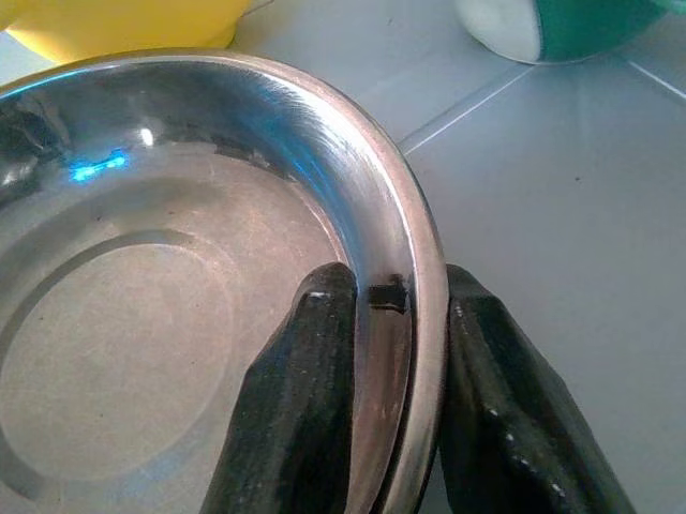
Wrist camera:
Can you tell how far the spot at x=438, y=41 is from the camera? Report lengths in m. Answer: 0.168 metres
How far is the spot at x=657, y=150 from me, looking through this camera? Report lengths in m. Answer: 0.126 metres
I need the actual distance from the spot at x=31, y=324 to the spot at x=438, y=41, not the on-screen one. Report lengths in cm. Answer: 17.4 centimetres
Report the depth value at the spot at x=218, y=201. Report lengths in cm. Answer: 14.4 centimetres
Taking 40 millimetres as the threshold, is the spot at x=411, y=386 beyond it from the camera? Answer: yes
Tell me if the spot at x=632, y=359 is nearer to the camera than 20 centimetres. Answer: yes
